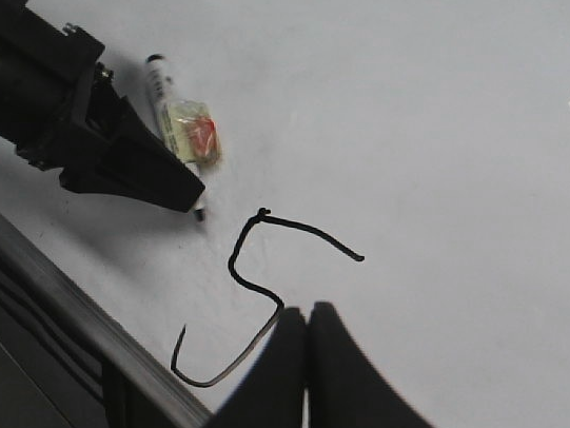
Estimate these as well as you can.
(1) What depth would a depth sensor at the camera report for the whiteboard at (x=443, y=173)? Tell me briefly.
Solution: It's roughly 28.8 cm from the lens.
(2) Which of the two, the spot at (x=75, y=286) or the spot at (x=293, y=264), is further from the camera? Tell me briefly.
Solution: The farther one is the spot at (x=75, y=286).
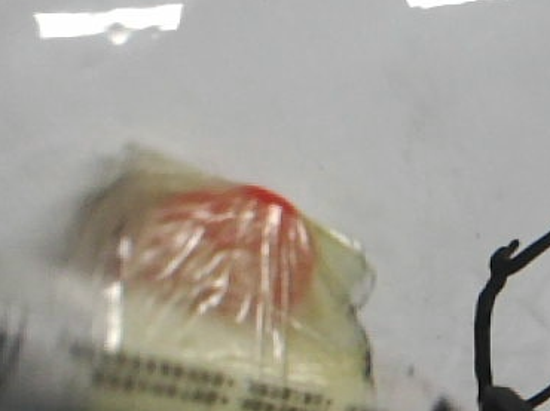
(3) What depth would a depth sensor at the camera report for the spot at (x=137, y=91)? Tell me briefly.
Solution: It's roughly 10.2 cm from the lens.
